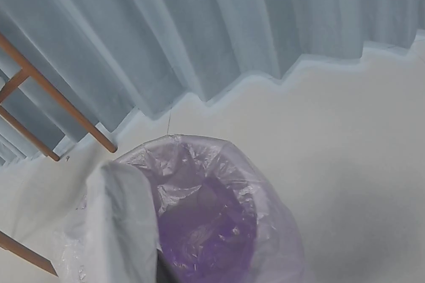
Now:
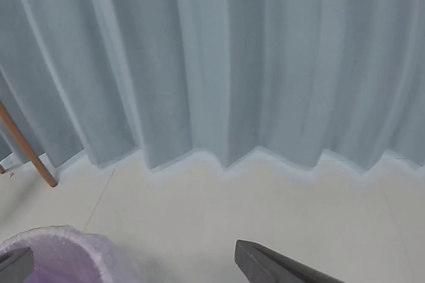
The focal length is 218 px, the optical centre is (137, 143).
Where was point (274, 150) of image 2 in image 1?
[318, 52]
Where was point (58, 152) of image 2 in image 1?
[111, 115]
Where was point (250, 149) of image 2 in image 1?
[295, 58]
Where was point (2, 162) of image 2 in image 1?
[55, 149]
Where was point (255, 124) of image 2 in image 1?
[294, 31]
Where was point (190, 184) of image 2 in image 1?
[250, 104]
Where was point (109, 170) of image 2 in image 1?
[165, 118]
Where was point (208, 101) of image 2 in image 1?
[244, 17]
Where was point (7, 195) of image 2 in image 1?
[70, 176]
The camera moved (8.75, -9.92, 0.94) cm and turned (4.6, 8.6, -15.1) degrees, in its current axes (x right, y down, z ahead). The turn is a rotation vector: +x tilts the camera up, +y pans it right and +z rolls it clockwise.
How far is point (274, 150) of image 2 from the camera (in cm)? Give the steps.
Same point in image 1: (318, 52)
Lens distortion: too large to triangulate
Estimated depth: about 54.6 cm
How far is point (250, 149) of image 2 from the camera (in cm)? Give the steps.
Same point in image 1: (295, 58)
Lens distortion: too large to triangulate
Estimated depth: about 57.8 cm
